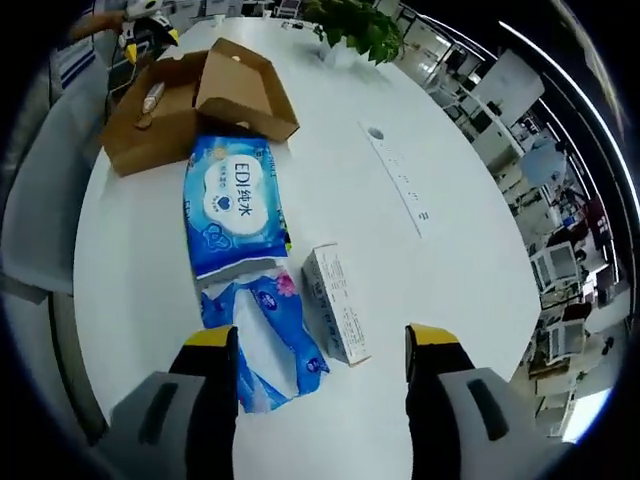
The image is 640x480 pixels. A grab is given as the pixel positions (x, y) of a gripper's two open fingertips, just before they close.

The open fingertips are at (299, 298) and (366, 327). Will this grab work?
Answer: Yes

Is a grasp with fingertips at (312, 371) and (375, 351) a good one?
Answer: No

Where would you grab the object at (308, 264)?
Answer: [[303, 318], [360, 297]]

